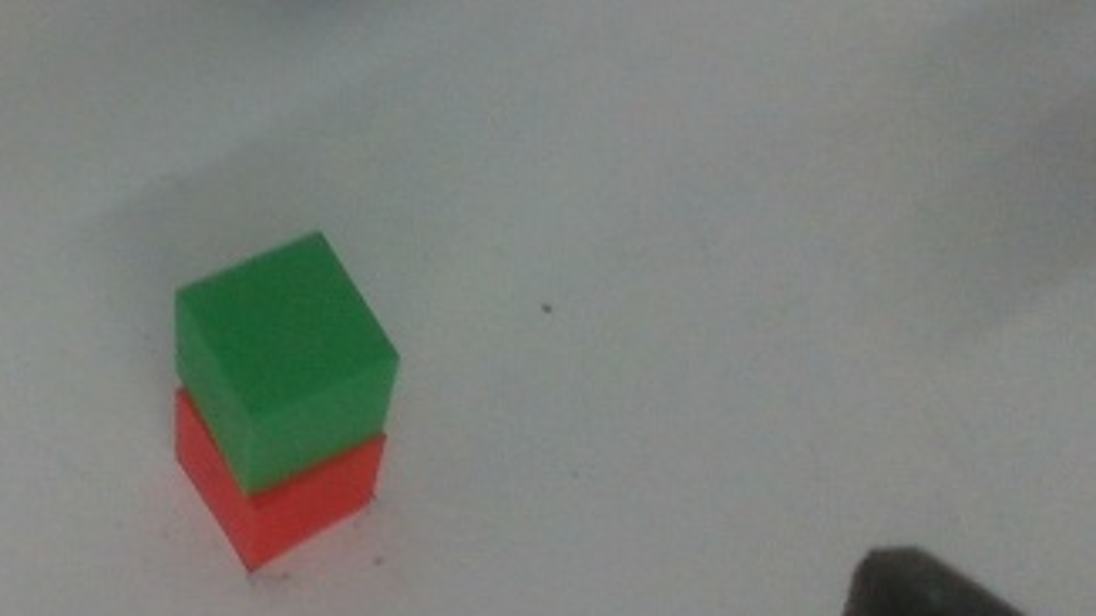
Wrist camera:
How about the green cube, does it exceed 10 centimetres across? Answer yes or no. no
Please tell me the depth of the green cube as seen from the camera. roughly 43.3 centimetres
